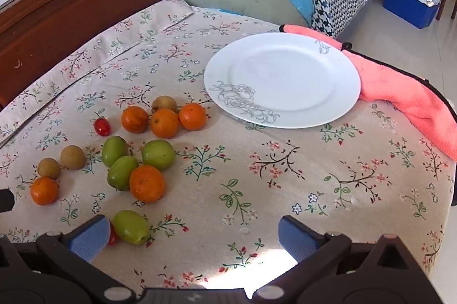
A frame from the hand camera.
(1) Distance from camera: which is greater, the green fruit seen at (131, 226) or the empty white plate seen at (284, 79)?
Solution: the empty white plate
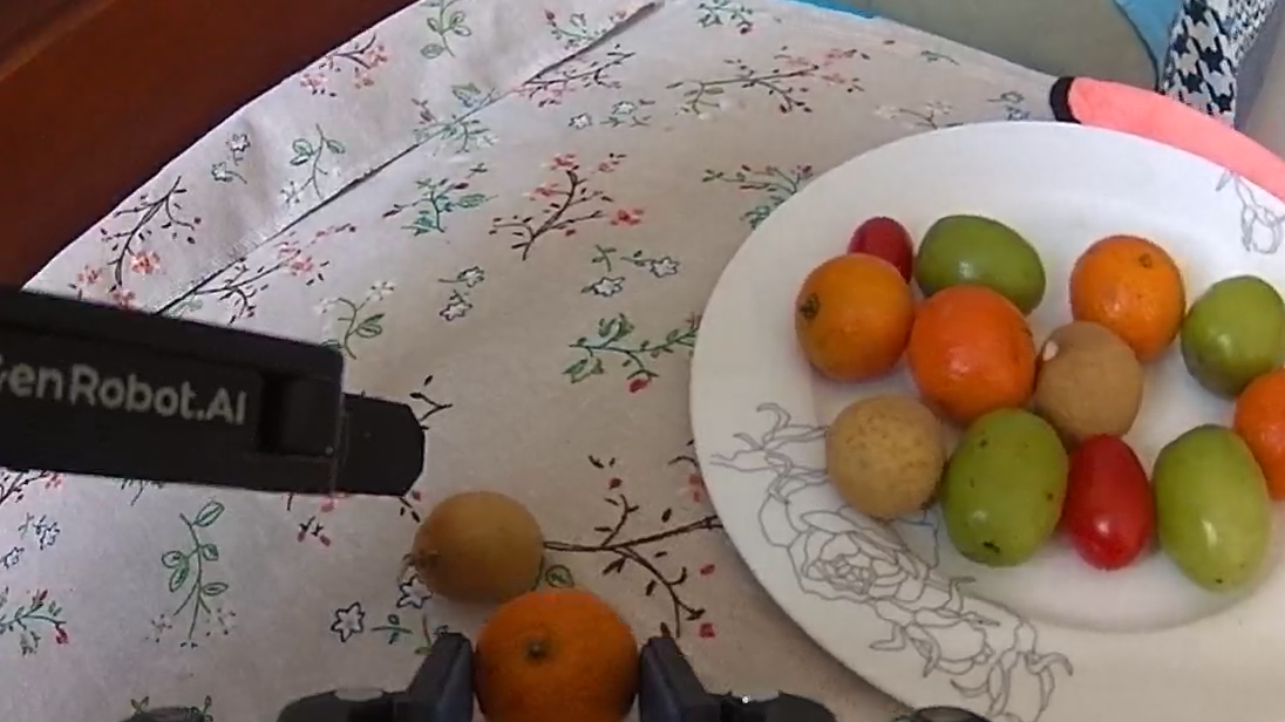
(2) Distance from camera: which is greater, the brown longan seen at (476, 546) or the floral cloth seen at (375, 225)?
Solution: the floral cloth
